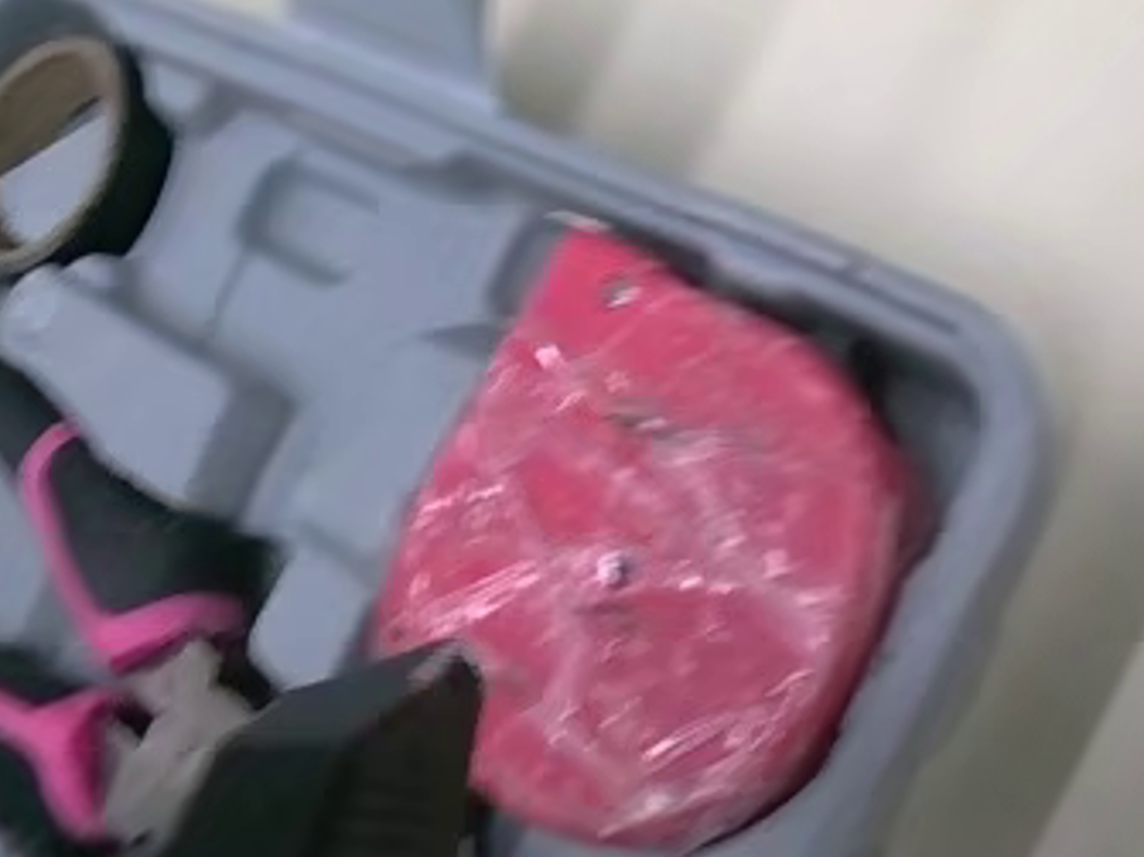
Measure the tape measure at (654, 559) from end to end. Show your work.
Real size ≈ 5.6 cm
Edge pixels: (512, 817), (781, 330)
Size in the image = √((781 − 512)² + (817 − 330)²) = 556 px
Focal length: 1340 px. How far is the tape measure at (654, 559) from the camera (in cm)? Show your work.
Depth = focal length × real size ÷ size in the image = 1340 × 5.6 ÷ 556 = 13.5 cm
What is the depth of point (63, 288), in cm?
19.4
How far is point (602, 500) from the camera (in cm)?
13.8
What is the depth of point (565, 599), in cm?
13.8
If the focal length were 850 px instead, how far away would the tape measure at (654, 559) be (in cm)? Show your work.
Depth = focal length × real size ÷ size in the image = 850 × 5.6 ÷ 556 = 8.6 cm
